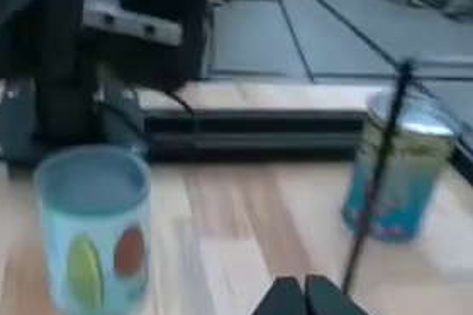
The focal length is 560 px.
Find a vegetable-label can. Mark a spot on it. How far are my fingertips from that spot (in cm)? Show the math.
Where the fingertips would meet: at (295, 307), depth ≈ 10.9 cm
Vegetable-label can: at (97, 232), depth ≈ 30.4 cm
Forward = object depth - fingertip depth = 30.4 - 10.9 = 19.5 cm
Right of the fingertips ≈ -8.9 cm
Down from the fingertips ≈ -0.8 cm
Total distance = √(forward² + right² + down²) = √(19.5² + (-8.9)² + (-0.8)²) = 21.4 cm
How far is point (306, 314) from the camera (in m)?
0.09
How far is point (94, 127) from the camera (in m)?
0.46
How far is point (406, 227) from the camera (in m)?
0.43
